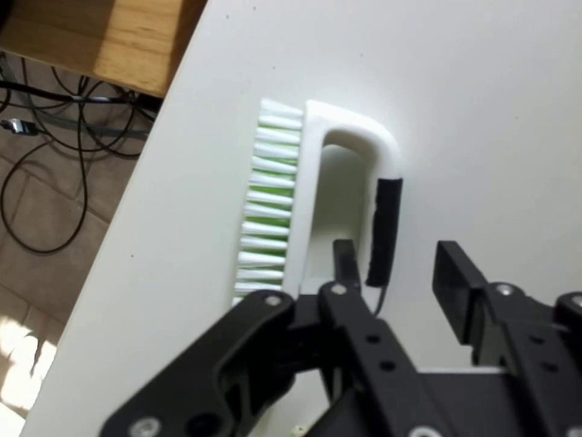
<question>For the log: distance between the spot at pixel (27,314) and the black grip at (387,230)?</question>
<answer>125.9 centimetres</answer>
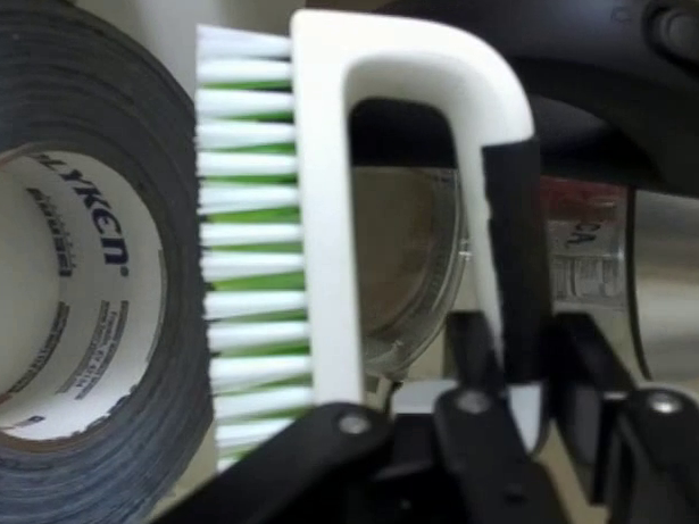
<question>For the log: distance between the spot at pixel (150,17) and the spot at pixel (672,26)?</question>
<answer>18.5 centimetres</answer>
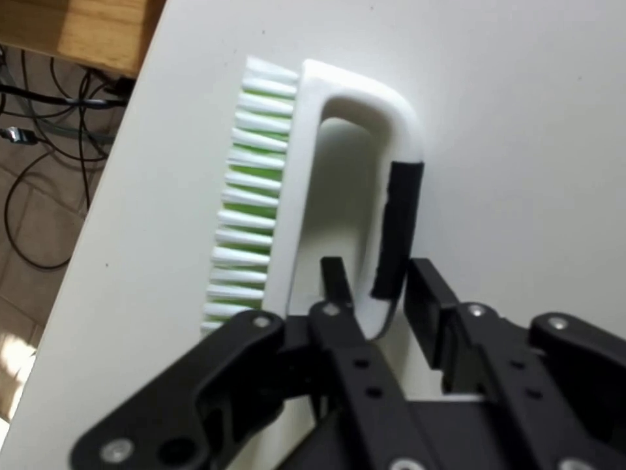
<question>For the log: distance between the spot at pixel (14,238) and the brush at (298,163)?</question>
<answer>121.6 centimetres</answer>
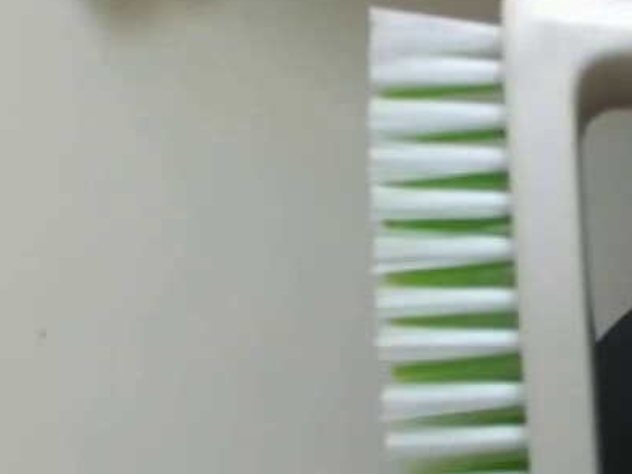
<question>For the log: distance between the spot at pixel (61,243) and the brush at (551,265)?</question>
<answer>8.5 centimetres</answer>
